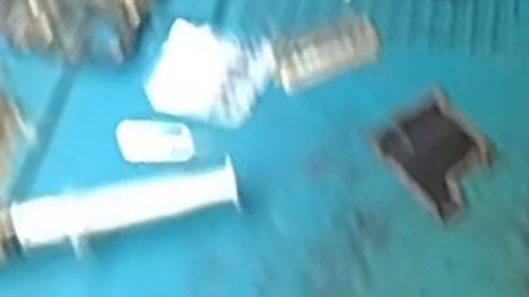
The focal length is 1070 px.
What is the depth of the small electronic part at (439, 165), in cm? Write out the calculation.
Endpoints: (388, 122), (465, 205)
Actual size ≈ 3.9 cm
Size in pixels = √((465 − 388)² + (205 − 122)²) = 113 px
Distance from the camera = focal length × actual size / size in pixels = 1070 × 3.9 / 113 = 36.9 cm
